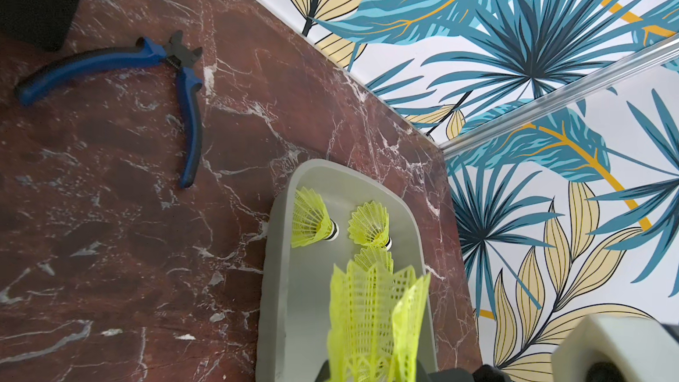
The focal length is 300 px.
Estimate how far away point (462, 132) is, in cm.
85.4
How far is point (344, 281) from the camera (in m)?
0.099
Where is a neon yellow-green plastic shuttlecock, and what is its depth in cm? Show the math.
Location: (369, 219)
Edge pixels: (369, 201), (369, 246)
Span in pixels = 246 − 201 = 45 px
Real span ≈ 6.3 cm
Distance from the camera = focal length × real span ÷ span in pixels = 300 × 6.3 ÷ 45 = 42.0 cm
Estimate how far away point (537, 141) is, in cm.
75.9
